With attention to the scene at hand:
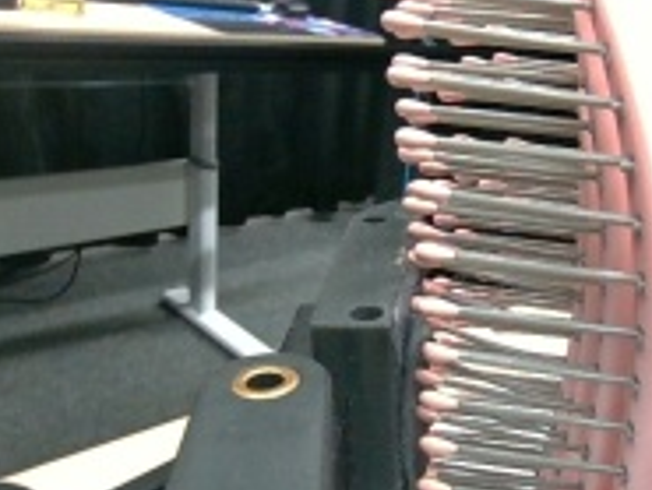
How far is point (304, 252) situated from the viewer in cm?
232.3

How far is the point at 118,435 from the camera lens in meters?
1.473

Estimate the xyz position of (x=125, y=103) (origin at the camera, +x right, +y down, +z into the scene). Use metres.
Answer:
(-0.443, -0.319, 1.888)

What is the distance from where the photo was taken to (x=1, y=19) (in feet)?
3.444

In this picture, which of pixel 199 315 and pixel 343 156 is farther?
pixel 343 156

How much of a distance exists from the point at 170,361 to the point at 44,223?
0.375 meters

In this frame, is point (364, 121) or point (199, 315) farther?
point (364, 121)

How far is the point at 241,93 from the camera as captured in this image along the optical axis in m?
2.299

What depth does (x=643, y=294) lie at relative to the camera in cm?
7.4

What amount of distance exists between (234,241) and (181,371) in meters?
0.732

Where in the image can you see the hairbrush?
(579, 297)

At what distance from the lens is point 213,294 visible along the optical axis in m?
1.853

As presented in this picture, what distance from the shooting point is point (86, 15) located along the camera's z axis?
121.5 cm

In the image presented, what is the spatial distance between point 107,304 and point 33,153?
0.390 metres

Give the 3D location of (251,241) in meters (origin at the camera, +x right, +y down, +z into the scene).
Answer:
(-0.208, -0.008, 2.379)

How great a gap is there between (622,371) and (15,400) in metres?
1.639

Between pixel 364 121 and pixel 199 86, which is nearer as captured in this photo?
pixel 199 86

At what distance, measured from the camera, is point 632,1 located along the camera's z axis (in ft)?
0.263
